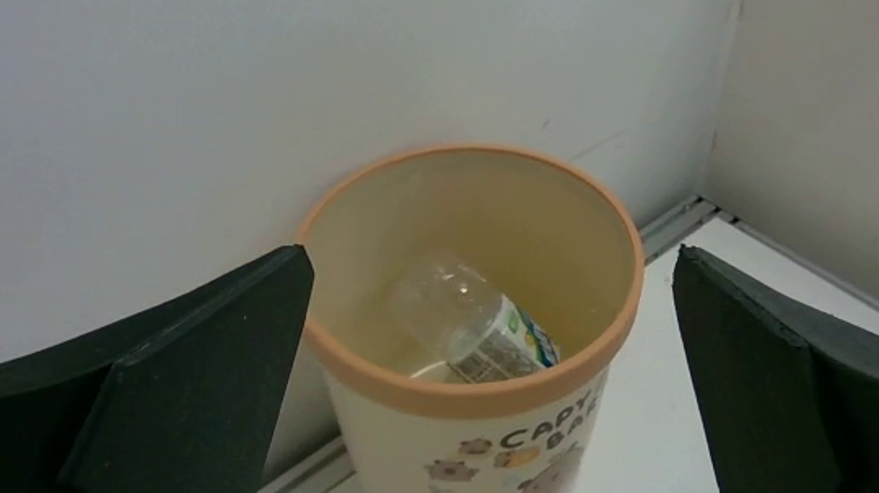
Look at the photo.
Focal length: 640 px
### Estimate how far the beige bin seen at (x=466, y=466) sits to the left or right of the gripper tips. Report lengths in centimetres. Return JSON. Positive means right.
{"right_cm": -2.4}

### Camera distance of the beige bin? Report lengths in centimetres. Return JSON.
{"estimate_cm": 41.0}

